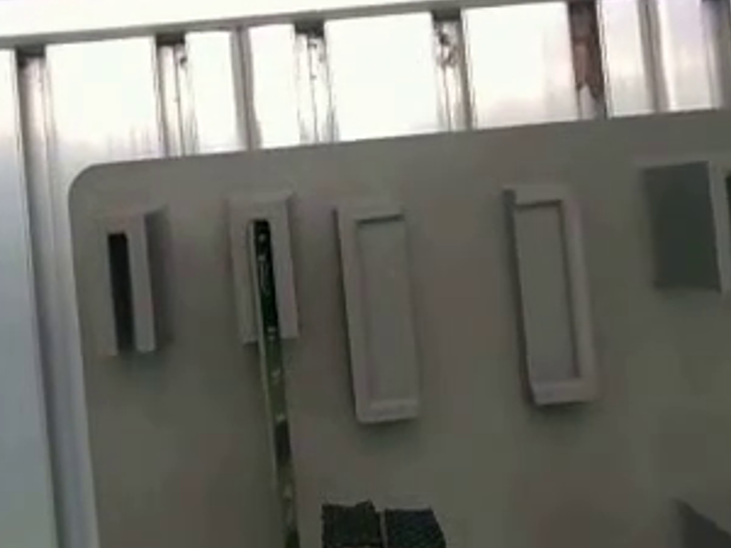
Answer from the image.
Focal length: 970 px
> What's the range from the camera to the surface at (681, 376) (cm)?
It's about 27.9cm away.
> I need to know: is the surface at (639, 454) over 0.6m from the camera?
no
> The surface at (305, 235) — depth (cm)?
26.6cm from the camera.
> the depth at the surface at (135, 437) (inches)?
It's about 10.5in away.
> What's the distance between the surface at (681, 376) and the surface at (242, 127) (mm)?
About 142mm apart.
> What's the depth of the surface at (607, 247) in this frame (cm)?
About 27.5cm from the camera.
